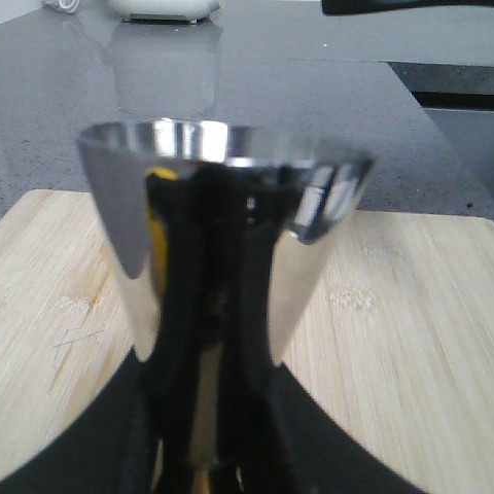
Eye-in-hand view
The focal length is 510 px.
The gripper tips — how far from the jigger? 6.4 cm away.
